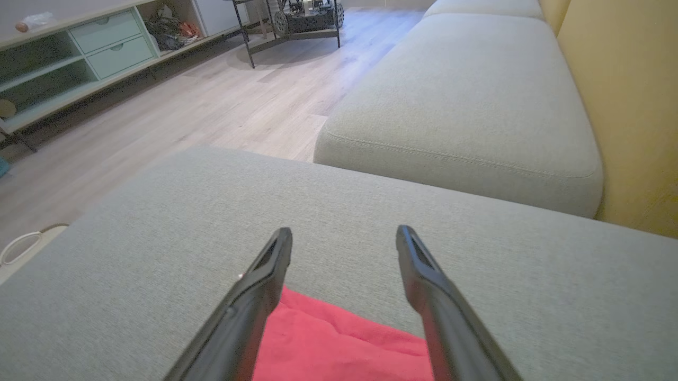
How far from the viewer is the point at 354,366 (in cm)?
17.3

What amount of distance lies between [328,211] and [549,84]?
63.6 centimetres

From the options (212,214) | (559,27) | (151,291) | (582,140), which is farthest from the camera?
(559,27)

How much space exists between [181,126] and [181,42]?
112.8 centimetres

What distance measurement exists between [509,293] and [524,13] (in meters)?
1.52

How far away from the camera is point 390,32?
2256mm

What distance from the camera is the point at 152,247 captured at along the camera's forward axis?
1.074ft

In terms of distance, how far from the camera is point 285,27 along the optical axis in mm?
2425

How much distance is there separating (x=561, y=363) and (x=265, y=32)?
320.0cm

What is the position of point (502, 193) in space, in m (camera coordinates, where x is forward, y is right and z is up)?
(0.454, 0.286, 0.032)

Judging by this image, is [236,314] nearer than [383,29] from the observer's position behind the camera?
Yes

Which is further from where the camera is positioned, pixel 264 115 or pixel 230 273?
pixel 264 115

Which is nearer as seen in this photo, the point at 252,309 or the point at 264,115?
the point at 252,309

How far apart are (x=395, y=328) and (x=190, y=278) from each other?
225mm

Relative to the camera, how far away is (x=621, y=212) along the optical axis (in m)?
0.41

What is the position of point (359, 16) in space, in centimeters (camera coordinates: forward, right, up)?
(281.6, 22.3, 214.8)

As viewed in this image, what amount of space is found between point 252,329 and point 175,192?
0.42 metres

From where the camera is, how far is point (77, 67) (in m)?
1.53

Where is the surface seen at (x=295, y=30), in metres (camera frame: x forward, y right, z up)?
(2.432, -0.417, 1.711)

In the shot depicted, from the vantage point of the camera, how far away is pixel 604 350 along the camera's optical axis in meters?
0.20

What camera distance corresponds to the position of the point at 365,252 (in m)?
0.29

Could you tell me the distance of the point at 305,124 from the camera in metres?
1.27

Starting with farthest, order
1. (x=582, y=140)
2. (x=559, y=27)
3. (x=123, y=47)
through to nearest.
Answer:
(x=123, y=47)
(x=559, y=27)
(x=582, y=140)
